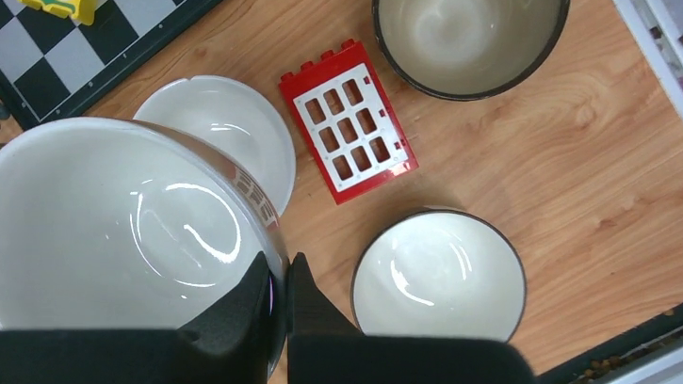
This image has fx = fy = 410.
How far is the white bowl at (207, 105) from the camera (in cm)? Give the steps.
True size ~ 9.7 cm
Edge pixels: (166, 85), (295, 170)
Size in pixels = sqrt((295 - 166)**2 + (170 - 85)**2) = 154 px
Depth = focal length * true size / size in pixels = 410 * 9.7 / 154 = 25.8 cm
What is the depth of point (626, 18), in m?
0.28
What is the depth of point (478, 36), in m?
0.28
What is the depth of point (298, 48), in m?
0.31
